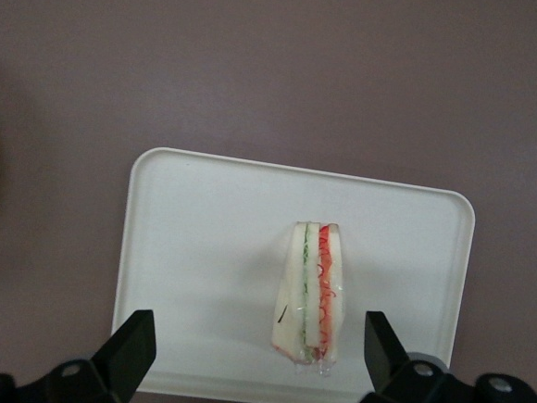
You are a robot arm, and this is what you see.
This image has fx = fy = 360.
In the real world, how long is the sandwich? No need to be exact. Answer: I'd guess 14 centimeters.
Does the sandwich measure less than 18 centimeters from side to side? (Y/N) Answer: Y
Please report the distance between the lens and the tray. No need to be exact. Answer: The depth is 39 centimeters.
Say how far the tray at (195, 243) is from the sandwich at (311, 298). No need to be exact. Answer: ~14 centimeters
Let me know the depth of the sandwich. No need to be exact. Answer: Maybe 36 centimeters.
